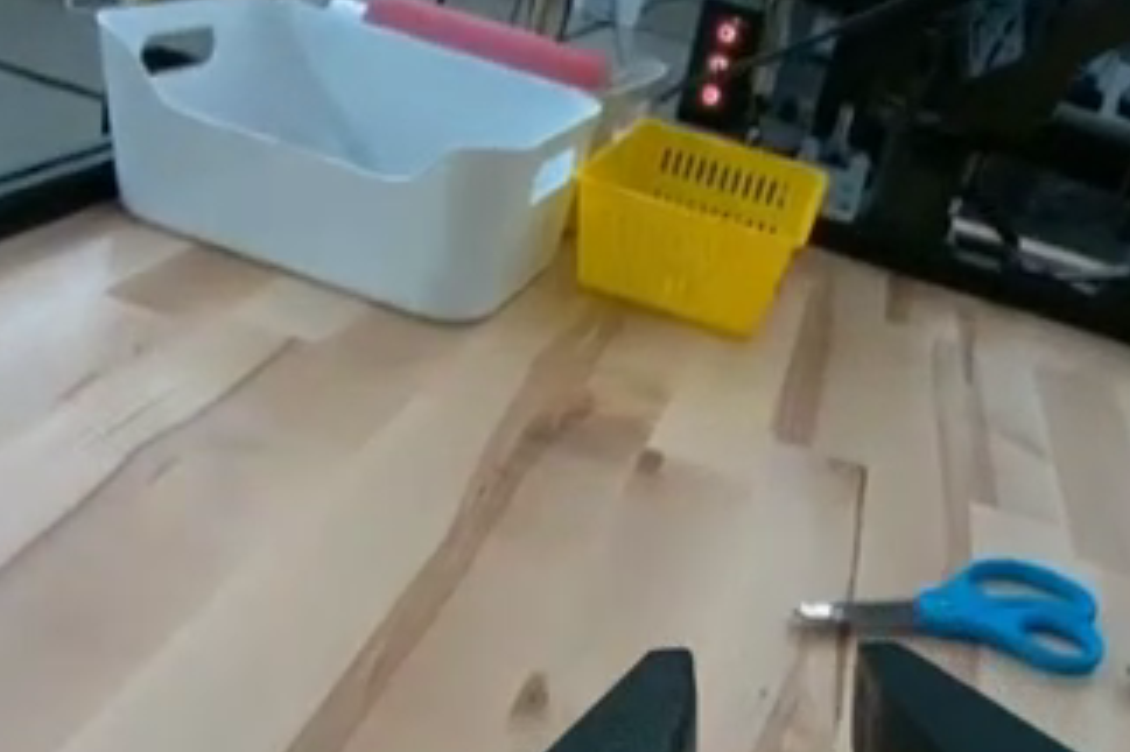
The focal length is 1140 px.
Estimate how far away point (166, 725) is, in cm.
27.0
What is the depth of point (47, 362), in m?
0.389
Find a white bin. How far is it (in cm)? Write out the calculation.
Pixel: (323, 183)
Edges: (105, 76), (562, 222)
Span in pixels = √((562 − 105)² + (222 − 76)²) = 480 px
Actual span ≈ 20.2 cm
Depth = focal length × actual span ÷ span in pixels = 1140 × 20.2 ÷ 480 = 48.0 cm
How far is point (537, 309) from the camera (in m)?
0.527
